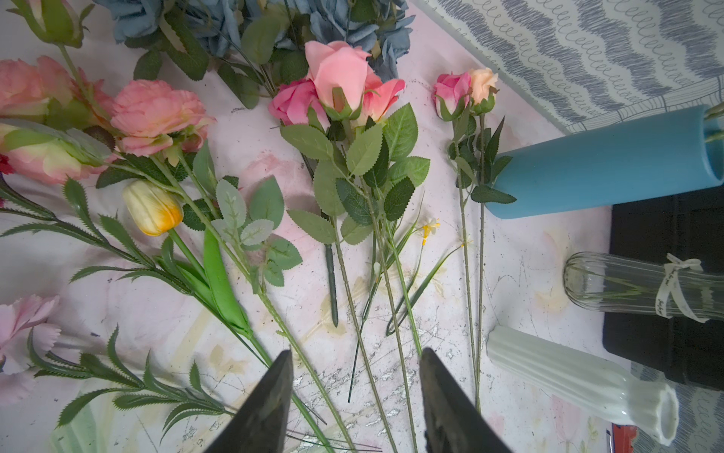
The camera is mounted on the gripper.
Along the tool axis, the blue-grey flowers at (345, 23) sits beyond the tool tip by 252 mm.
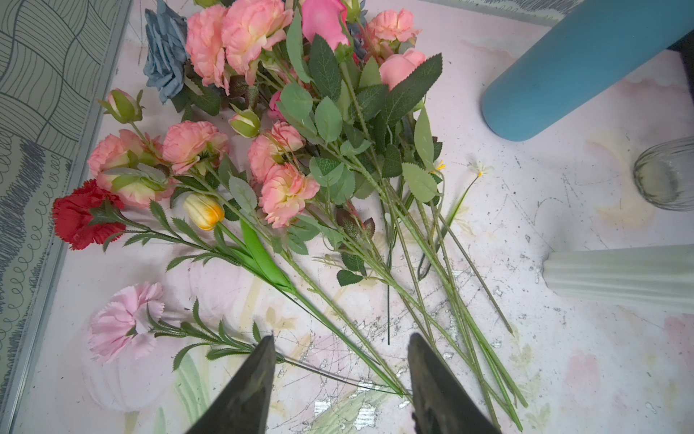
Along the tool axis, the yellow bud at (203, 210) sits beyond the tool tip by 178 mm.
